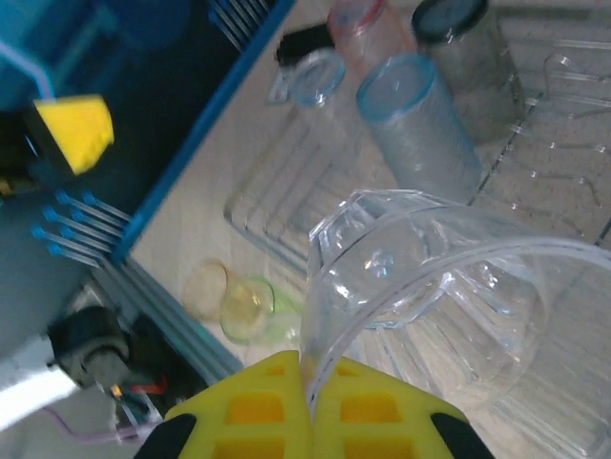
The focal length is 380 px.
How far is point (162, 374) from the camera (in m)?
0.50
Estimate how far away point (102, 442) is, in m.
0.54
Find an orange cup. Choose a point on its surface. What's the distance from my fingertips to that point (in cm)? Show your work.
Where the fingertips would meet: at (312, 372), depth ≈ 9.3 cm
Orange cup: at (204, 288), depth ≈ 45.3 cm
Ahead = object depth - fingertip depth = 45.3 - 9.3 = 36.0 cm
Right of the fingertips ≈ -12.5 cm
Down from the fingertips ≈ 3.2 cm
Total distance = √(ahead² + right² + down²) = √(36.0² + (-12.5)² + 3.2²) = 38.2 cm
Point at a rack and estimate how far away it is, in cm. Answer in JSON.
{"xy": [272, 224], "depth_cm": 53.9}
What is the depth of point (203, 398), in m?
0.07
